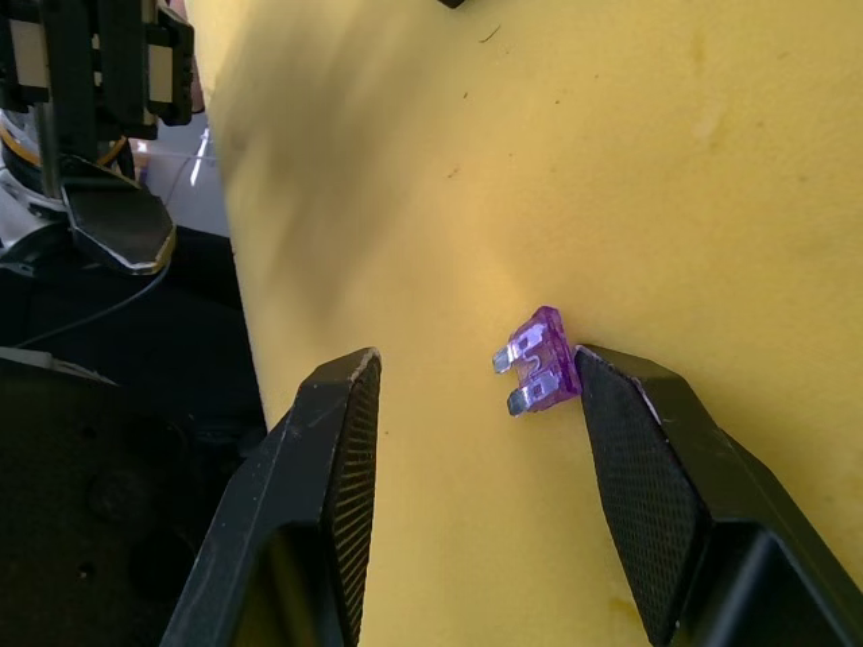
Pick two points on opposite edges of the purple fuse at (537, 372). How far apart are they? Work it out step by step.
Physical size ≈ 1.8 cm
Opposite edges: (522, 325), (548, 407)
Apparent size = √((548 − 522)² + (407 − 325)²) = 86 px
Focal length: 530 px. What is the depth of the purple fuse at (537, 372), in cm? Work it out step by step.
Distance = focal length × physical size ÷ apparent size = 530 × 1.8 ÷ 86 = 11.1 cm
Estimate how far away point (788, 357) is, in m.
0.074
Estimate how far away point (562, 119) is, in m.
0.110
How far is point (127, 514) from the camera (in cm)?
24.2
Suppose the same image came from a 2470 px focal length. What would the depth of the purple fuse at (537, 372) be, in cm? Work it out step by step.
Distance = focal length × physical size ÷ apparent size = 2470 × 1.8 ÷ 86 = 51.7 cm
